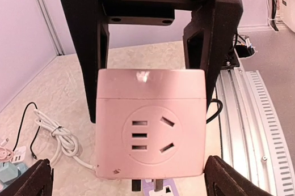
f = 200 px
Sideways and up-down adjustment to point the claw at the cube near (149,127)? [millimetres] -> Right by 11 mm and up by 19 mm
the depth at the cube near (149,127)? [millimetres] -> Approx. 97 mm
